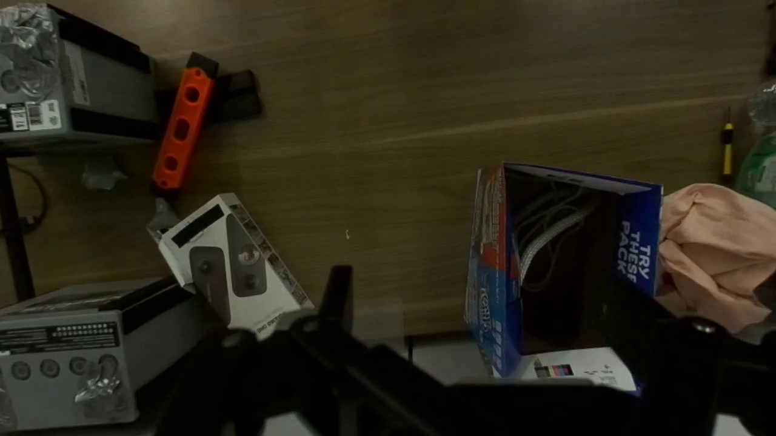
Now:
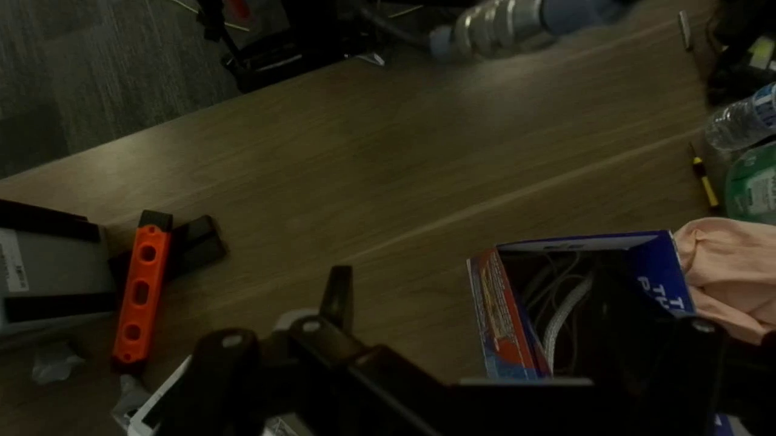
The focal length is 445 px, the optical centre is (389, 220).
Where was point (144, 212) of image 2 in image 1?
[193, 54]
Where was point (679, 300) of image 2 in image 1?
[648, 248]
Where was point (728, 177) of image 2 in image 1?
[751, 150]
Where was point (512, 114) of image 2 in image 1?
[565, 36]
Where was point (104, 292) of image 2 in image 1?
[149, 121]
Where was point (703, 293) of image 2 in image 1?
[679, 250]
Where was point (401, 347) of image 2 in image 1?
[400, 231]
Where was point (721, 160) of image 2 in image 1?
[751, 132]
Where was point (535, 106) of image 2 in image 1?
[590, 33]
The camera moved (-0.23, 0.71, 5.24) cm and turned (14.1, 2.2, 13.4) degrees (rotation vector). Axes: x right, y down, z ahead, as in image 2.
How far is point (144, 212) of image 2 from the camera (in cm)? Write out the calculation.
In image 1: (193, 54)
Lens distortion: small
Without the rotation = (193, 54) rotated by (-14.1, -2.2, -13.4) degrees = (162, 217)
Shift in x = 162 - 144 = 18 px
Pixels from centre = 162 - 389 = -227 px
Depth = (focal length * move right - pixels from centre * move ahead) / shift = (445 * (-0.23) - (-227) * 5.24) / 18 = (-102.35 - (-1189.48)) / 18 = 1087.13 / 18 = 60.4 cm
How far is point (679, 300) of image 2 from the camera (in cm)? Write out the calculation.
In image 1: (648, 248)
Lens distortion: small
Without the rotation = (648, 248) rotated by (-14.1, -2.2, -13.4) degrees = (645, 298)
Shift in x = 645 - 679 = -34 px
Pixels from centre = 645 - 389 = 256 px
Depth = (focal length * move right - pixels from centre * move ahead) / shift = (445 * (-0.23) - 256 * 5.24) / (-34) = (-102.35 - 1341.44) / (-34) = -1443.79 / (-34) = 42.5 cm
